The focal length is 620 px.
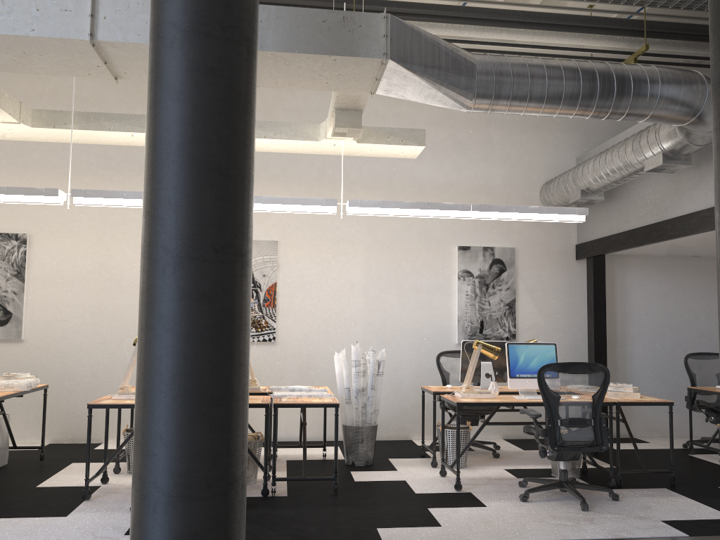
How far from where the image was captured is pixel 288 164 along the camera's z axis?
746 centimetres

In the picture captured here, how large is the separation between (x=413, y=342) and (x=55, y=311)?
4.11 metres

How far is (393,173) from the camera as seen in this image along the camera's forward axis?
7.61 metres

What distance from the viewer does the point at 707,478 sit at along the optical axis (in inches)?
222

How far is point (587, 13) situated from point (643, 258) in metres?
3.12

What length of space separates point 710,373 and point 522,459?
2.73 metres

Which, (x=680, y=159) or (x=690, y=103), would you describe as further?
(x=680, y=159)

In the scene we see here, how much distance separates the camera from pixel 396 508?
181 inches

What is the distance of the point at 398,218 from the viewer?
24.8 feet

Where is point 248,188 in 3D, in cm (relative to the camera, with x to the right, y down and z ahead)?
(-54, -44, 301)

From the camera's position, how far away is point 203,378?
2776mm

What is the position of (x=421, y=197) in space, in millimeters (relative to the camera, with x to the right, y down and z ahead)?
(752, -999, 7625)

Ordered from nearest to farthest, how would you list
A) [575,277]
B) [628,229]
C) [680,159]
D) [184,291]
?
[184,291] → [680,159] → [628,229] → [575,277]

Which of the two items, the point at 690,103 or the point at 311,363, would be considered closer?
the point at 690,103

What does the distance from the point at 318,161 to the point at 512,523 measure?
15.5 feet

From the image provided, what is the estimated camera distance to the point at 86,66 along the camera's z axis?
4.06 metres

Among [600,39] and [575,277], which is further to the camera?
[575,277]

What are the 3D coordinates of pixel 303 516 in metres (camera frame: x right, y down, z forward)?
(-0.40, 1.66, 4.37)

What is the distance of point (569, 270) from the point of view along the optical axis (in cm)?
779

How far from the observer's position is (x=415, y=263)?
7.56m

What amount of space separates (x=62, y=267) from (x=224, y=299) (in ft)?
16.5

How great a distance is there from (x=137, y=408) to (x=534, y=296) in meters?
5.82

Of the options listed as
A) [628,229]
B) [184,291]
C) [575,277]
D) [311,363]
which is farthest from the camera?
[575,277]
